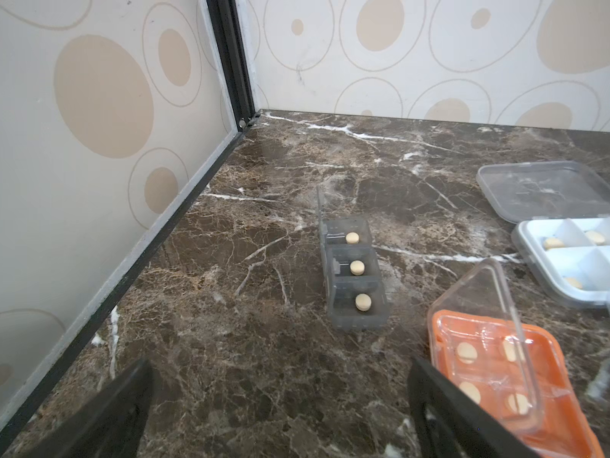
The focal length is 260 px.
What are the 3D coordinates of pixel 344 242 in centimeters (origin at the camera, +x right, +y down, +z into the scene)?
(3.4, 1.2, 23.2)

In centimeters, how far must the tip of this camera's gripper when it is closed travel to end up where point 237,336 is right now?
10.6

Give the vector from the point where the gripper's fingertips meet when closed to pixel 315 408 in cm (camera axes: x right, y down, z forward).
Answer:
(1.6, 5.4, 6.6)

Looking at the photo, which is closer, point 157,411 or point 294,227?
point 157,411

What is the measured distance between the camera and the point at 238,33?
375 mm

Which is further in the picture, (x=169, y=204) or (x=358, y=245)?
(x=169, y=204)

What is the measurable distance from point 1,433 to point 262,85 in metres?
0.477

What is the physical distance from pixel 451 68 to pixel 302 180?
23.9cm

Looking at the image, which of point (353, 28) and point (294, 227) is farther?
point (353, 28)

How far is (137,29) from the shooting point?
25.5 centimetres

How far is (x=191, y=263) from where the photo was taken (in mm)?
231

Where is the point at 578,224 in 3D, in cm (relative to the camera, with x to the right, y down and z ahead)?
(21.0, -0.3, 22.1)

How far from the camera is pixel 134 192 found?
0.929 ft

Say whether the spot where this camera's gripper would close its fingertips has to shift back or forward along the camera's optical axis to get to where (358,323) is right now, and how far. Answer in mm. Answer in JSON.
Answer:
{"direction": "forward", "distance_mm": 84}

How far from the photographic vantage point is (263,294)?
0.210 m

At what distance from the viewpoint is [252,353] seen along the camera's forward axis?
182mm

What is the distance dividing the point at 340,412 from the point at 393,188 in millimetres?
204

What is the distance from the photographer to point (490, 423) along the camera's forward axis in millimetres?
70

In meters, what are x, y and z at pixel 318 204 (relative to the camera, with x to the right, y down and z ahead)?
(0.013, -0.024, 0.273)

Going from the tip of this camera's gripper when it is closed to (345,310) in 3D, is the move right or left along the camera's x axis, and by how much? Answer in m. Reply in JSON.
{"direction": "right", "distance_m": 0.039}

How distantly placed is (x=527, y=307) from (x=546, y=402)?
0.211 feet

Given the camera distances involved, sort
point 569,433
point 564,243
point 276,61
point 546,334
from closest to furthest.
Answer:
point 569,433 → point 546,334 → point 564,243 → point 276,61

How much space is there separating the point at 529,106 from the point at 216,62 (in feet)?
1.404

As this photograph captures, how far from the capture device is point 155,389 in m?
0.167

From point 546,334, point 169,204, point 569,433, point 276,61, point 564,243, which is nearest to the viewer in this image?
point 569,433

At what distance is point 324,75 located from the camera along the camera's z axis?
0.390 m
